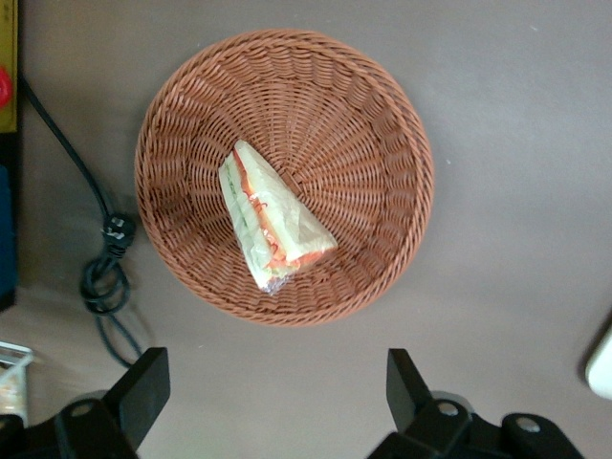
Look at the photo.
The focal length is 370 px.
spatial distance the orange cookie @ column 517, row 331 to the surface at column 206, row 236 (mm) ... No orange cookie in view
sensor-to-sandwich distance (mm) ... 324
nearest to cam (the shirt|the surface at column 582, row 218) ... Not in the image
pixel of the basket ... column 181, row 116
